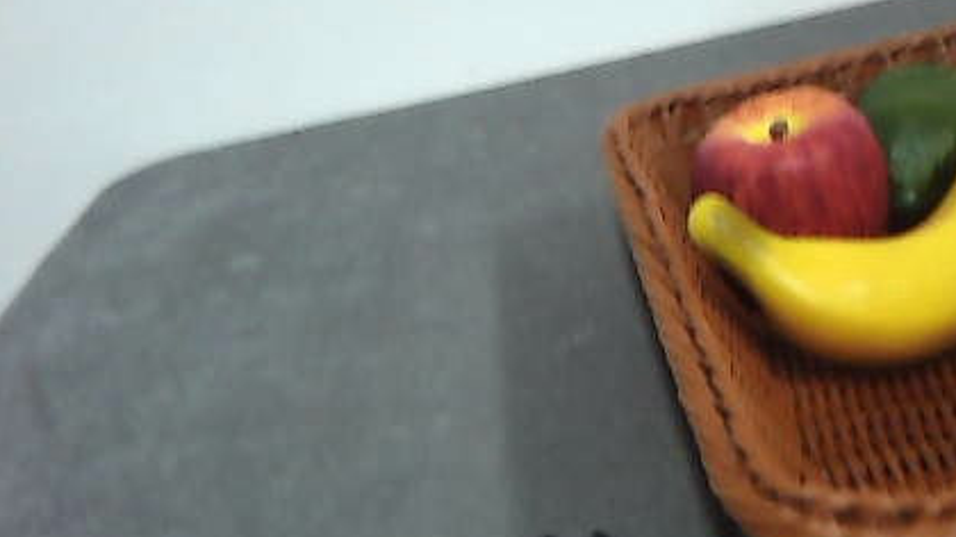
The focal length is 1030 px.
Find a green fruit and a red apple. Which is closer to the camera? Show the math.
Green fruit: pixel (920, 105), depth ≈ 38.6 cm
Red apple: pixel (795, 155), depth ≈ 34.2 cm
Compare the depths: 34.2 < 38.6
Answer: red apple
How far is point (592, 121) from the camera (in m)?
0.62
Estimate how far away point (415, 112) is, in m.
0.70
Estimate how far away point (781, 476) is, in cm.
22.5
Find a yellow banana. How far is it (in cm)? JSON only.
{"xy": [891, 299], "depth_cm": 31.0}
